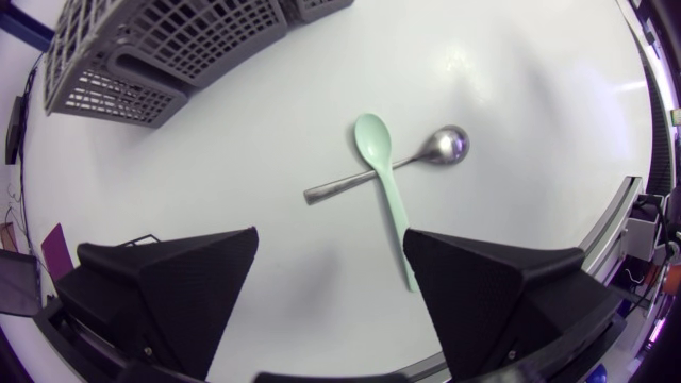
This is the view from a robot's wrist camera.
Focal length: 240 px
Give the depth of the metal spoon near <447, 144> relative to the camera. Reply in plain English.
Around 160 mm.
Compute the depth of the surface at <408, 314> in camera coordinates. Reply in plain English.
Maybe 169 mm.
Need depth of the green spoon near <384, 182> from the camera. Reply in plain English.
The camera is 168 mm from the green spoon near <384, 182>.
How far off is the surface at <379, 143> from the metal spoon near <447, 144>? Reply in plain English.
It comes to 51 mm.
